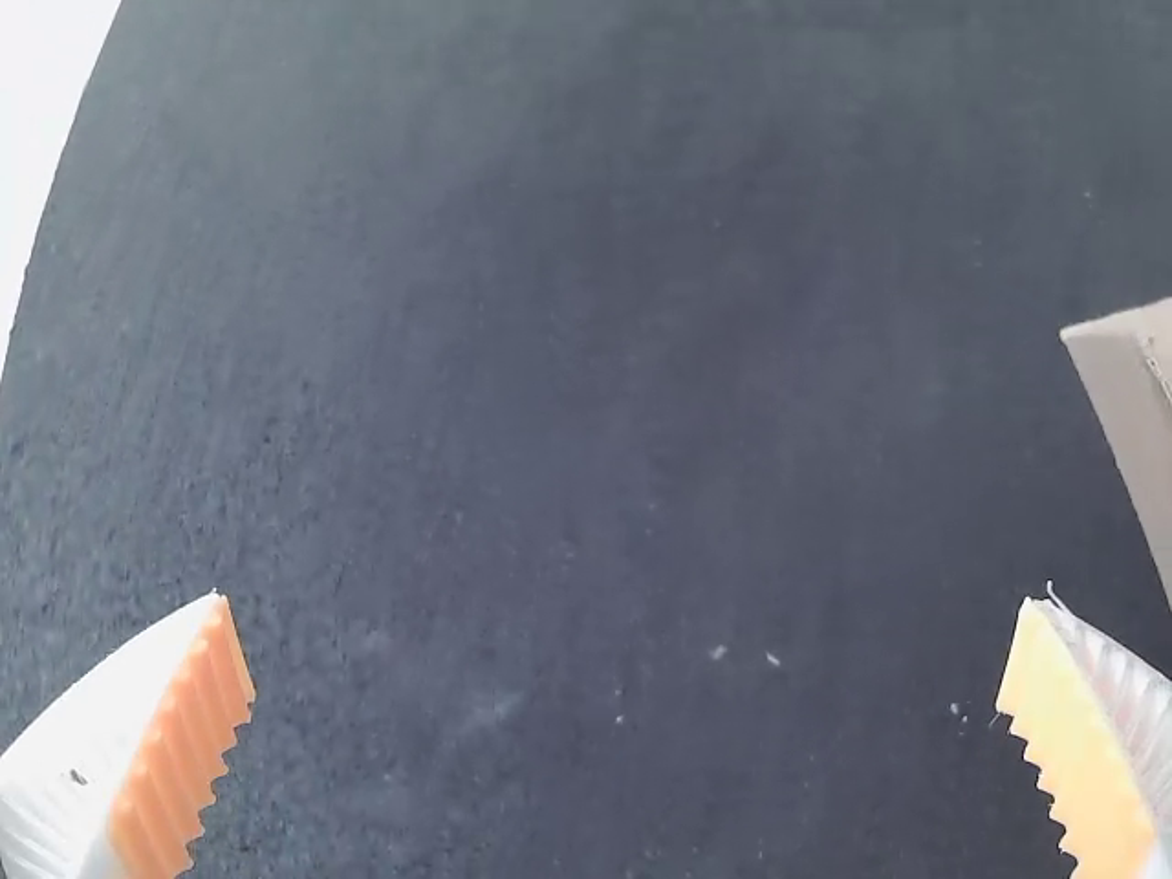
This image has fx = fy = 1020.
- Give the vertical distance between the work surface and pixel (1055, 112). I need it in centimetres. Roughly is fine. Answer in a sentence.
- Pixel (1055, 112) is 0 cm above the work surface.
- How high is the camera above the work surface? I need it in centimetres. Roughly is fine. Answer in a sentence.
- The lens's height over the work surface is 29 cm.
